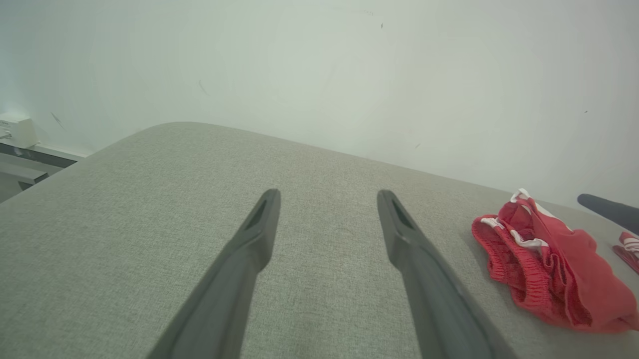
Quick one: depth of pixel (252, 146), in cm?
42.3 cm
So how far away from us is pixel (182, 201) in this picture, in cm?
27.2 cm
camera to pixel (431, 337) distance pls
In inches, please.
2.4 in
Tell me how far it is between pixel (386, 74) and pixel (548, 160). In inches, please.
20.7 in
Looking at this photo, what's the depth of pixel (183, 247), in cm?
22.4 cm
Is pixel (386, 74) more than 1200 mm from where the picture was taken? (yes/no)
No
